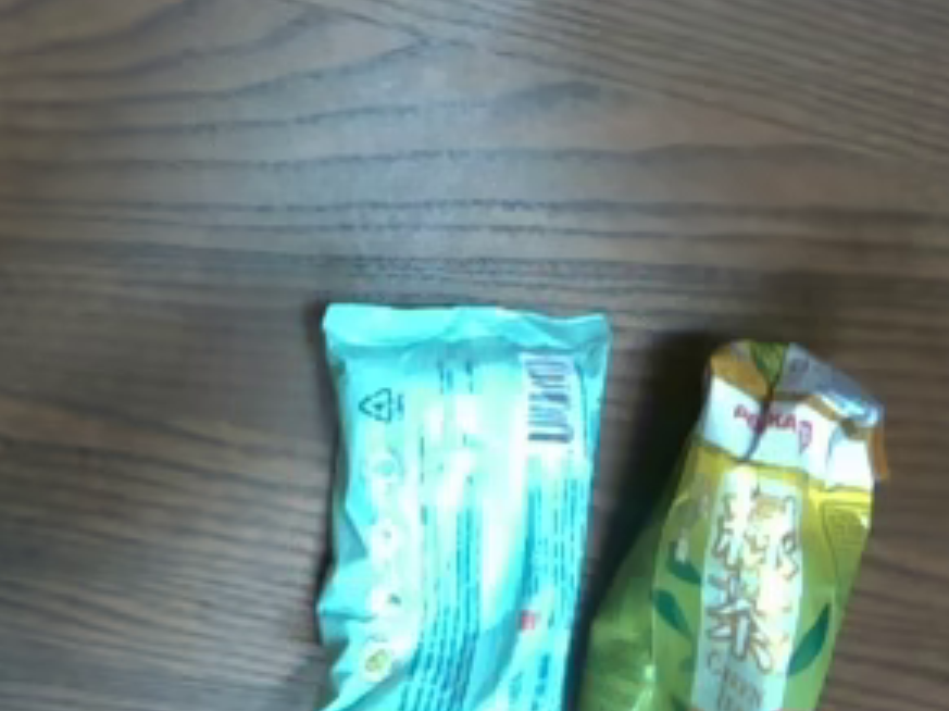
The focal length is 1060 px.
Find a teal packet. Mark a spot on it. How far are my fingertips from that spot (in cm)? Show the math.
Where the fingertips would meet: at (388, 604), depth ≈ 9.5 cm
Teal packet: at (467, 383), depth ≈ 29.0 cm
Ahead = object depth - fingertip depth = 29.0 - 9.5 = 19.5 cm
Right of the fingertips ≈ 2.0 cm
Down from the fingertips ≈ 0.8 cm
Total distance = √(ahead² + right² + down²) = √(19.5² + 2.0² + 0.8²) = 19.6 cm
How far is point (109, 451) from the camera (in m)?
0.295
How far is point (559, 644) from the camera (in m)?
0.281
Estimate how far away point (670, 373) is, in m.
0.325
